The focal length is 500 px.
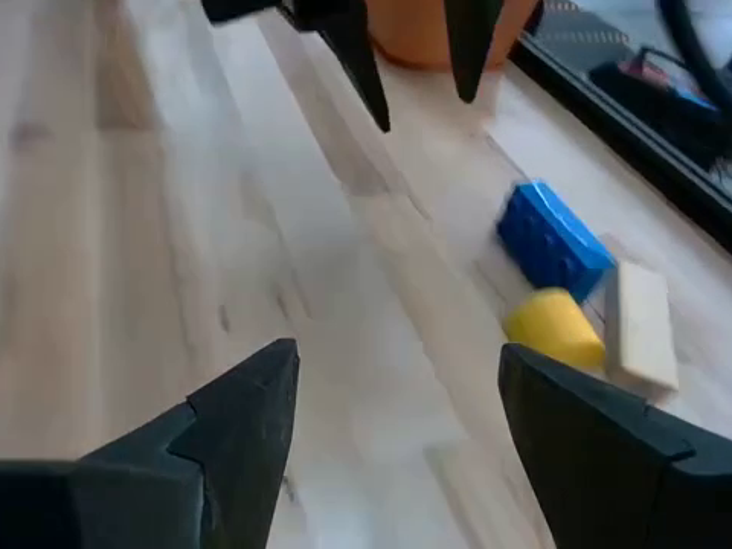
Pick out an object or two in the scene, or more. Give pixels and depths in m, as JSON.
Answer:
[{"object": "table", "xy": [394, 366], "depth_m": 0.213}]

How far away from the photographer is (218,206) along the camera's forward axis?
264 mm

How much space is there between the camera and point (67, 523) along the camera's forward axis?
36mm

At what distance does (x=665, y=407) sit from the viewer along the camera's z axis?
0.222 metres

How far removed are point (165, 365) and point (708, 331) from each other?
26.6cm

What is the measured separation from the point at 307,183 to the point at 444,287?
103 mm

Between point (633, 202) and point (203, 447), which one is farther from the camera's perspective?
point (633, 202)

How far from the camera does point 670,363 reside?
0.719 feet

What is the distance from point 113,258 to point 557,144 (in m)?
0.312

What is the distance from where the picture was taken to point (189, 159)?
11.35 inches

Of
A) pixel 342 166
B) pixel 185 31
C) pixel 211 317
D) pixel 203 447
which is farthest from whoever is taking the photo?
pixel 185 31

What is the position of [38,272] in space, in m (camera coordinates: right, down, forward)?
(-0.145, -0.001, 0.216)

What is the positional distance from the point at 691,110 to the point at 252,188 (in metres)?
1.906

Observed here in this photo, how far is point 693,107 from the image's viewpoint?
5.538 feet

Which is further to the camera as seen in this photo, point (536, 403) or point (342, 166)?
point (342, 166)

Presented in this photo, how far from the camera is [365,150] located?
32.5cm

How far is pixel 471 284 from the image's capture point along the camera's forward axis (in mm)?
255

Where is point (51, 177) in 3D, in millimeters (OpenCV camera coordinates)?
(-167, -51, 259)
